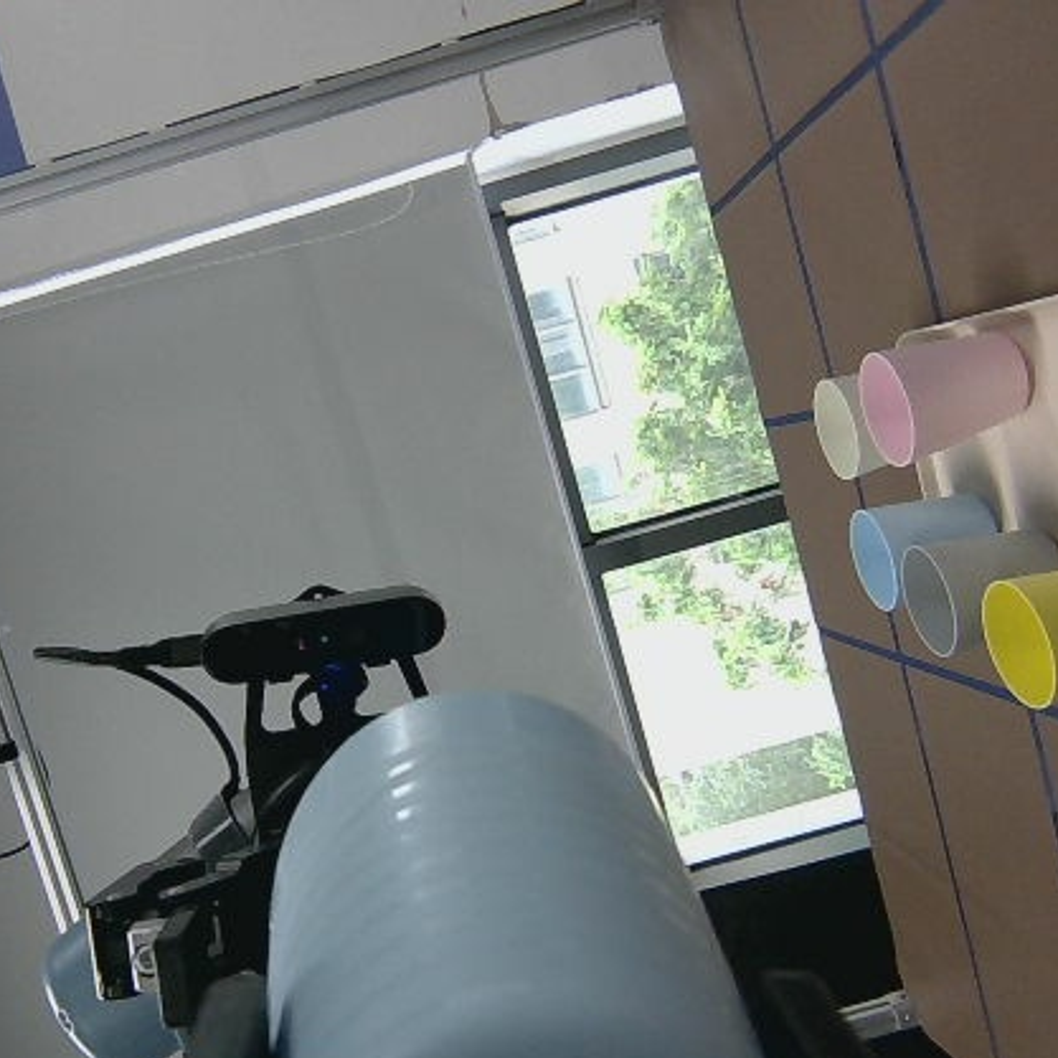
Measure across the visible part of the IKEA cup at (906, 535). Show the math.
Physical size ≈ 9.6 cm
Edge pixels: (859, 571), (964, 492)
Size in pixels = √((964 − 859)² + (571 − 492)²) = 131 px
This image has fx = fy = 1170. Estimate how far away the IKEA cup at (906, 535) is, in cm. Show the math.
Distance from the camera = focal length × physical size / size in pixels = 1170 × 9.6 / 131 = 85.7 cm
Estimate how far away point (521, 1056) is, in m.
0.112
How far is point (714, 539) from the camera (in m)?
2.365
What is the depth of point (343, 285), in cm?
217.7
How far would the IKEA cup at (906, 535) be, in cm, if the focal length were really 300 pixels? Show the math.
Distance from the camera = focal length × physical size / size in pixels = 300 × 9.6 / 131 = 22.0 cm
